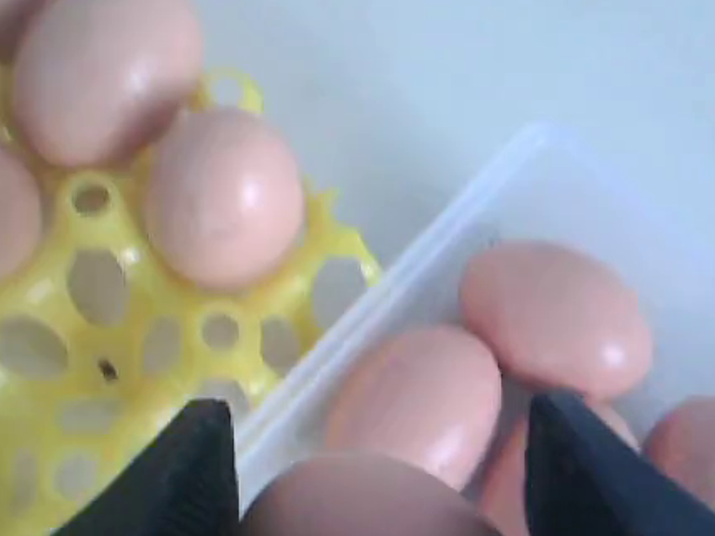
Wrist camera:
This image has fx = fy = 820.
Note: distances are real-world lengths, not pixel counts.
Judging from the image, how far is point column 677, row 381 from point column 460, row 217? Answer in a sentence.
As the crow flies, point column 677, row 381 to point column 460, row 217 is 0.090 meters.

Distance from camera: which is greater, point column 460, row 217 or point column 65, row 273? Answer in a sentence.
Measured from the camera, the farther of point column 460, row 217 and point column 65, row 273 is point column 460, row 217.

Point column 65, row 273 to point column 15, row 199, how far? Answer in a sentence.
The distance separating point column 65, row 273 and point column 15, row 199 is roughly 0.022 meters.

